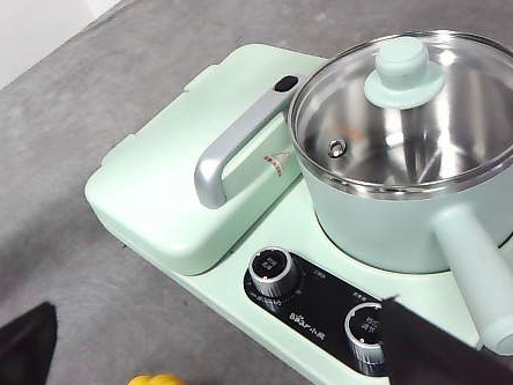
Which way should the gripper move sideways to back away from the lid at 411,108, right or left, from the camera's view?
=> left
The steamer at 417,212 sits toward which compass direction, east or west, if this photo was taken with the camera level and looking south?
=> west
